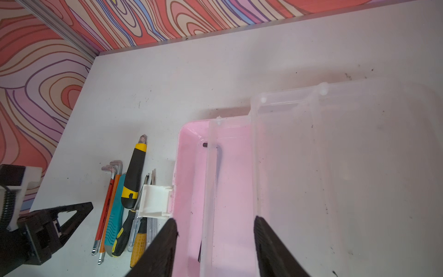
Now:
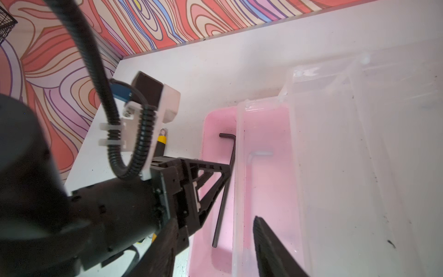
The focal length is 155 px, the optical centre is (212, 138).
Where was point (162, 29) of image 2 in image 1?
[140, 25]
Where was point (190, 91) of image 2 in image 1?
[171, 96]
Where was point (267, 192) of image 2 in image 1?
[245, 205]
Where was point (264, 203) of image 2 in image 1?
[243, 216]
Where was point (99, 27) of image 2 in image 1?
[69, 20]
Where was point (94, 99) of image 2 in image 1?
[68, 99]
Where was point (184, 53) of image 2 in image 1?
[165, 53]
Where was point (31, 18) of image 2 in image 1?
out of view
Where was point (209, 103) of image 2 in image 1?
[190, 110]
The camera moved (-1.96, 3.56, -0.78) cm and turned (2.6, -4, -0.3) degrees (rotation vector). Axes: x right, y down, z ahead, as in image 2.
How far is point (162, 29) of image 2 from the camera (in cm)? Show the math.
Same point in image 1: (140, 25)
Lens distortion: small, but non-square pixels can throw off triangulation
Depth by eye ~ 54.4 cm
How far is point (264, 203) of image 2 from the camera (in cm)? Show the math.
Same point in image 1: (243, 216)
Lens distortion: small, but non-square pixels can throw off triangulation
Depth by eye ~ 27.2 cm
